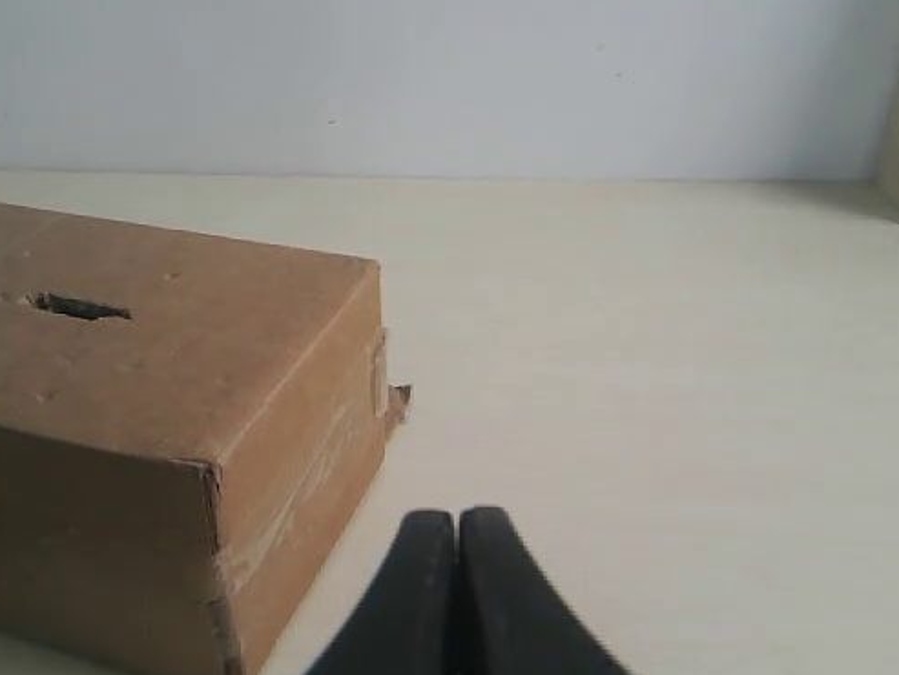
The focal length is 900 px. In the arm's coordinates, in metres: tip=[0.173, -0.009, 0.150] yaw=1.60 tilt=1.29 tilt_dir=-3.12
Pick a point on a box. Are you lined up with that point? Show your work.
Box: at (126, 424)
Spot straight below the gripper: below the picture
Offset right in the picture: about -0.092 m
Offset up in the picture: about 0.121 m
Picture right, in the arm's axes = (cos(yaw), sin(yaw)) = (cos(1.60), sin(1.60)) = (-0.029, 1.000)
Picture up, in the arm's axes = (-sin(yaw), cos(yaw)) = (-1.000, -0.029)
Move = offset right * picture right + offset up * picture up = -0.092 * (-0.029, 1.000) + 0.121 * (-1.000, -0.029) = (-0.118, -0.096) m
New position = tip + move = (0.173, -0.009) + (-0.118, -0.096) = (0.055, -0.105) m
Distance to move = sqrt((-0.118)^2 + (-0.096)^2) = 0.152 m
Lined up (within 0.02 m)? 0.152 >= 0.02, so no
